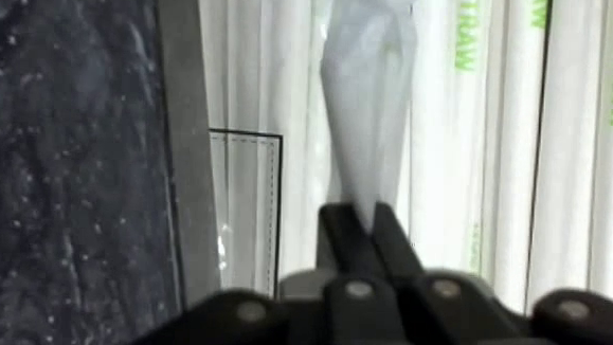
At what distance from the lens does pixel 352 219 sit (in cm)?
16.0

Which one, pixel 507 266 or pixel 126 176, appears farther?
pixel 507 266

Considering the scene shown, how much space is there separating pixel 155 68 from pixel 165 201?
36 mm

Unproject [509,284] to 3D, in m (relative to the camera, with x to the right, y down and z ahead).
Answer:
(0.080, 0.045, 0.323)

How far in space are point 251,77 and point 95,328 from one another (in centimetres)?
11.9

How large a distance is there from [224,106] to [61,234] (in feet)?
0.337

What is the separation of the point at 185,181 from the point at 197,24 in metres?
0.047

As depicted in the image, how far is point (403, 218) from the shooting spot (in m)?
0.313

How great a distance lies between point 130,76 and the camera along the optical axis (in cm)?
19.6

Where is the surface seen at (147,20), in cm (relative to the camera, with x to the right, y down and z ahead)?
(-4.0, -3.8, 19.1)

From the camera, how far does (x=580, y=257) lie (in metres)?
0.316

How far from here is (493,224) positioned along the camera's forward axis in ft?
1.039

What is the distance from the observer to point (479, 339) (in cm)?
11.4

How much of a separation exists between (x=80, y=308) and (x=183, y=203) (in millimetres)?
45

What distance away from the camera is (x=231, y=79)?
0.297 metres

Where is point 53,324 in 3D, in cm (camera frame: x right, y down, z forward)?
(-7.4, 4.5, 22.2)

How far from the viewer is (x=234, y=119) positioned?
300mm

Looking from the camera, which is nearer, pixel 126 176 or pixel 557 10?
pixel 126 176

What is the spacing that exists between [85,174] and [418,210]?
0.150 m

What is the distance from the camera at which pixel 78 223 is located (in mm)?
211

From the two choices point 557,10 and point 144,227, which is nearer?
point 144,227
